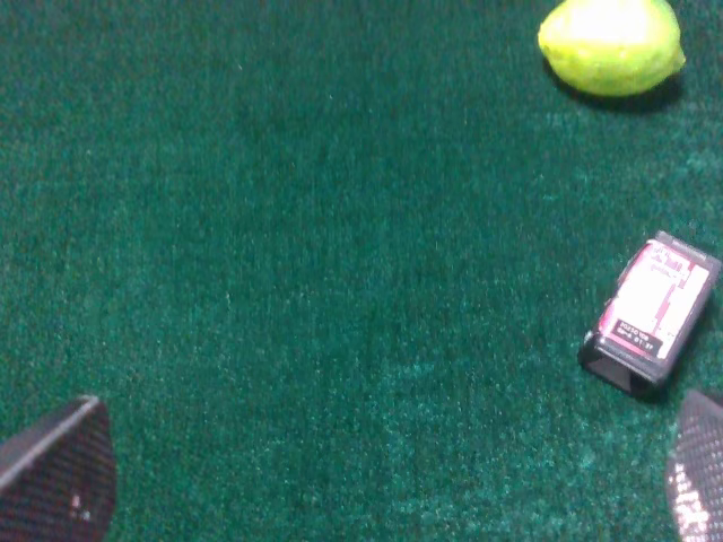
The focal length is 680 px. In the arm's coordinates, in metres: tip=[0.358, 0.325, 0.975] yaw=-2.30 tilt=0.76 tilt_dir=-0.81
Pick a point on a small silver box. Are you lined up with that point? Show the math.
Small silver box: pixel (651, 313)
Going straight down, the gripper lands at: (337, 498)
Offset right in the picture: about 0.162 m
Offset up in the picture: about 0.089 m
Picture right, in the arm's axes = (cos(yaw), sin(yaw)) = (cos(-2.30), sin(-2.30)) = (-0.666, -0.746)
Picture up, in the arm's axes = (-sin(yaw), cos(yaw)) = (0.746, -0.666)
Move = offset right * picture right + offset up * picture up = 0.162 * (-0.666, -0.746) + 0.089 * (0.746, -0.666) = (-0.041, -0.180) m
Goal = tip + move = (0.358, 0.325) + (-0.041, -0.180) = (0.317, 0.145) m
Distance to move = sqrt((-0.041)^2 + (-0.180)^2) = 0.185 m
Lined up (within 0.02 m)? 0.185 >= 0.02, so no
